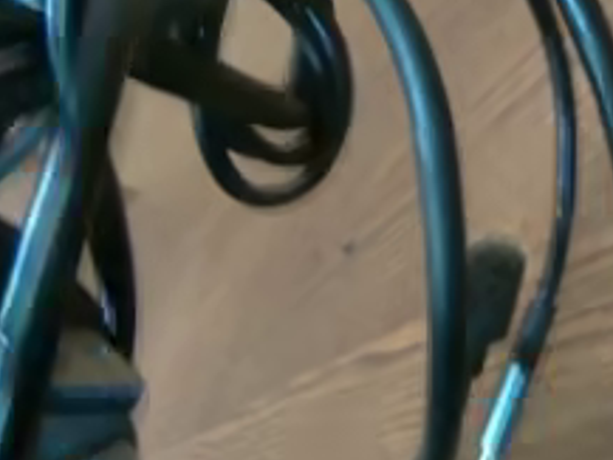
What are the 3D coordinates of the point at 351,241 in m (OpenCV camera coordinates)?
(0.027, 0.006, 0.510)

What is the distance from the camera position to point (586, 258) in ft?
1.046

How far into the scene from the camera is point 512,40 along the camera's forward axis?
428 mm

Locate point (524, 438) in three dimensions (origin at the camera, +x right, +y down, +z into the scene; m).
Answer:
(0.076, 0.073, 0.316)

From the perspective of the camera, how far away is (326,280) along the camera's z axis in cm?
52.2

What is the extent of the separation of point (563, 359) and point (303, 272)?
0.861 feet

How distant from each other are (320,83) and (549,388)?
0.539ft

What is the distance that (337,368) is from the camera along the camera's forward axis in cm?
46.6

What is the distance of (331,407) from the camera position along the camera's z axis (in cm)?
45.6

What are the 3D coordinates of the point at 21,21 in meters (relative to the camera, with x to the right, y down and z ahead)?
(-0.046, -0.035, 0.159)

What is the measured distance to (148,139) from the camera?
1.040 m

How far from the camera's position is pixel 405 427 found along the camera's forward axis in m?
0.390

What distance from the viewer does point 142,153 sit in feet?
3.519

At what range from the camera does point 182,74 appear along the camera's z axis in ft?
0.558
